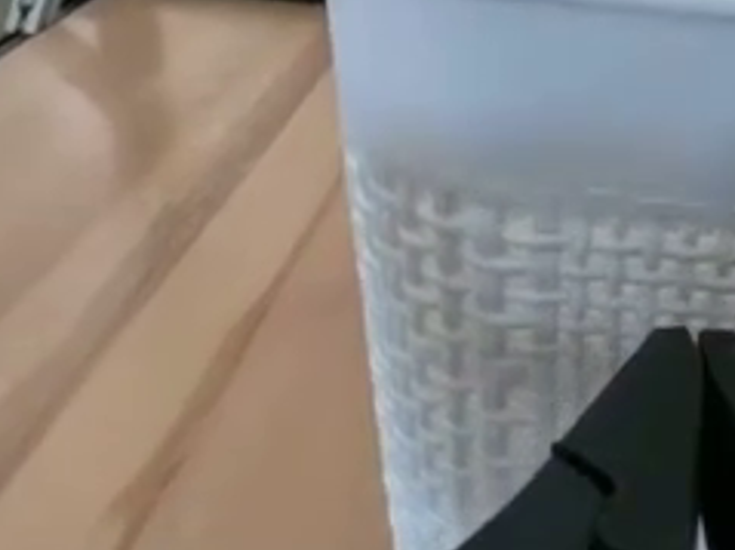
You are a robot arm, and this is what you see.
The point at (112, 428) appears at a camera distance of 35.6 cm.
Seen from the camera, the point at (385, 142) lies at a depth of 10.4 cm.
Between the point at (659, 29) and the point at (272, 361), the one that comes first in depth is the point at (659, 29).
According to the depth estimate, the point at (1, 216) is 46.9 cm from the camera.
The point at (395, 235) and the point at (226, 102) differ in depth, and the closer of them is the point at (395, 235).
